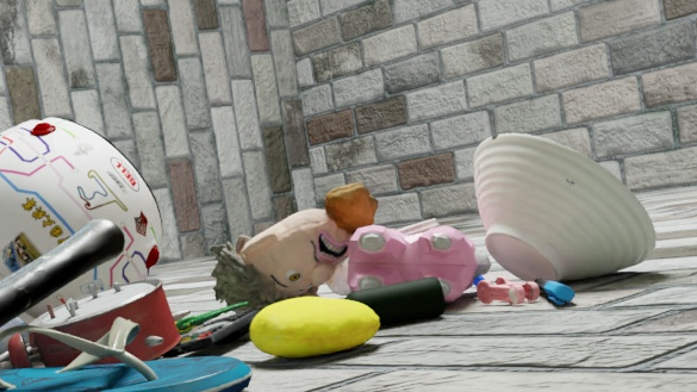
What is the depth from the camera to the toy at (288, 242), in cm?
101.3
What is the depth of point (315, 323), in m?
0.758
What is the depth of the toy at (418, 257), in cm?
98.1
